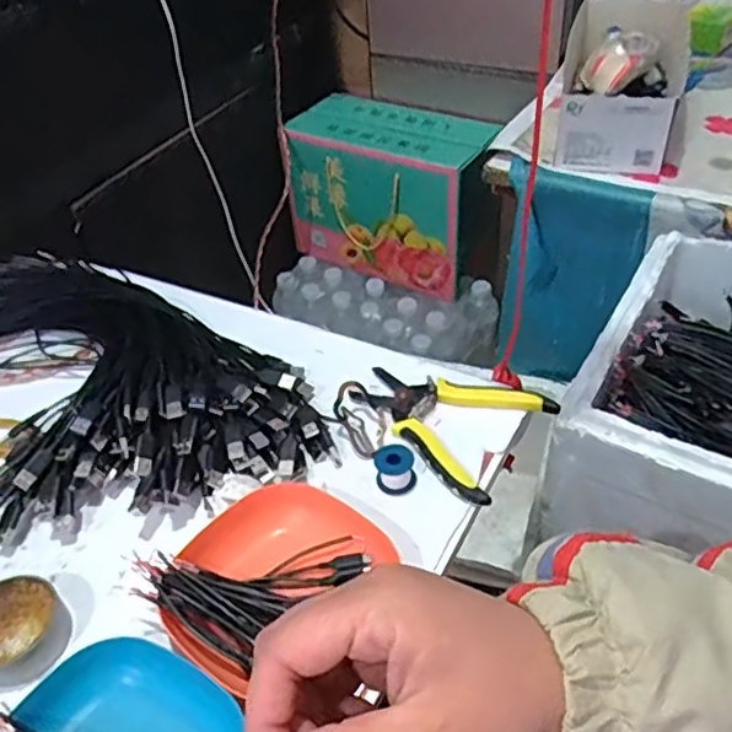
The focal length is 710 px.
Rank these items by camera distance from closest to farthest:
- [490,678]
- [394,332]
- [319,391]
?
1. [490,678]
2. [319,391]
3. [394,332]

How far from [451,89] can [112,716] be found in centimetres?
99.0

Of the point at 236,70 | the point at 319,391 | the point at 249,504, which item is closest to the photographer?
the point at 249,504

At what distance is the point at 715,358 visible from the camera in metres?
0.64

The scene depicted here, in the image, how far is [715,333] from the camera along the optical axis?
66.6cm

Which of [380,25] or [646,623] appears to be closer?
[646,623]

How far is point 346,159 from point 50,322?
0.54 metres

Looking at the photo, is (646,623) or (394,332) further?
(394,332)

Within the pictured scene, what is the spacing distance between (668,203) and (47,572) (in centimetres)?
70.1

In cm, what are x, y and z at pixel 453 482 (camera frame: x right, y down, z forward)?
(6.6, 8.7, 53.4)

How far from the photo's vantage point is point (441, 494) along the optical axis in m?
0.53

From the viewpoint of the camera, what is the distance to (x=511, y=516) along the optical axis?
1.07m

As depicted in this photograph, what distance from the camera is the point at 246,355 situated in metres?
0.65

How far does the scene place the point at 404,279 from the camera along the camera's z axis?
117.6 cm

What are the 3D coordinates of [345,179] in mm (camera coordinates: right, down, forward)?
(-31, -288, 1106)

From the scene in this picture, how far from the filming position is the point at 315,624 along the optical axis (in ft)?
0.80

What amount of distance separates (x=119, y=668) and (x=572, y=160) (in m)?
0.69

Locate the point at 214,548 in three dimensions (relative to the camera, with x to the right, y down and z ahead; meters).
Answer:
(-0.105, 0.126, 0.495)

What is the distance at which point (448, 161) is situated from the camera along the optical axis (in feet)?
3.39

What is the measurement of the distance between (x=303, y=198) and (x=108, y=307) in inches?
22.59

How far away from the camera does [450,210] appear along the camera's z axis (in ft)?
3.40

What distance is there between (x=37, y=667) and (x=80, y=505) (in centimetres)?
13.2

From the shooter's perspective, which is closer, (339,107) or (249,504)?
(249,504)
